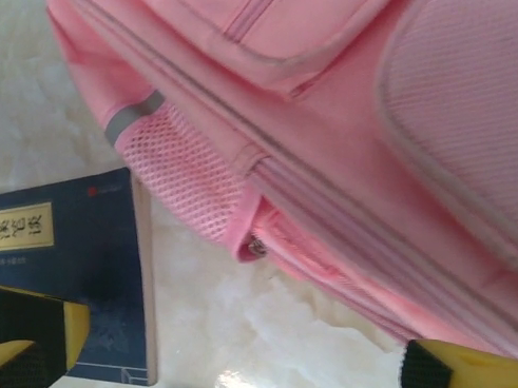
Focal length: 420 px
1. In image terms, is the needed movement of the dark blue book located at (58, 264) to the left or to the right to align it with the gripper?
Right.
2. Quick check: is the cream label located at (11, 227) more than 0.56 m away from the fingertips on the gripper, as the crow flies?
No.
